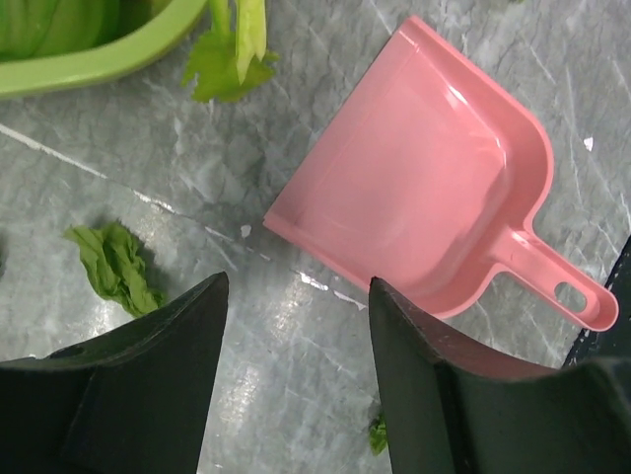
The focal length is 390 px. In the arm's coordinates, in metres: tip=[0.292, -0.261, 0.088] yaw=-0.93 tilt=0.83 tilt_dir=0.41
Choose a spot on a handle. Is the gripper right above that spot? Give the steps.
Handle: pixel (525, 256)
Where the gripper would land: (274, 259)
Offset right in the picture ≈ 0.148 m
Offset up in the picture ≈ 0.002 m
Picture right, in the arm's axes = (cos(yaw), sin(yaw)) = (cos(-0.93), sin(-0.93)) = (0.598, -0.802)
Picture up, in the arm's axes = (-sin(yaw), cos(yaw)) = (0.802, 0.598)
Move = offset right × picture right + offset up × picture up = 0.148 × (0.598, -0.802) + 0.002 × (0.802, 0.598) = (0.090, -0.117) m
New position = tip + move = (0.292, -0.261) + (0.090, -0.117) = (0.382, -0.378) m
Length of the move = √(0.090² + (-0.117)²) = 0.148 m
Lined up (within 0.02 m)? 0.148 ≥ 0.02, so no
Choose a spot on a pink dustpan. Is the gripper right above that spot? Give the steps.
Pink dustpan: pixel (419, 192)
Where the gripper would land: (274, 259)
Offset right in the picture ≈ 0.091 m
Offset up in the picture ≈ 0.040 m
Picture right, in the arm's axes = (cos(yaw), sin(yaw)) = (cos(-0.93), sin(-0.93)) = (0.598, -0.802)
Picture up, in the arm's axes = (-sin(yaw), cos(yaw)) = (0.802, 0.598)
Move = offset right × picture right + offset up × picture up = 0.091 × (0.598, -0.802) + 0.040 × (0.802, 0.598) = (0.086, -0.049) m
New position = tip + move = (0.292, -0.261) + (0.086, -0.049) = (0.378, -0.310) m
Length of the move = √(0.086² + (-0.049)²) = 0.099 m
Lined up (within 0.02 m)? 0.099 ≥ 0.02, so no
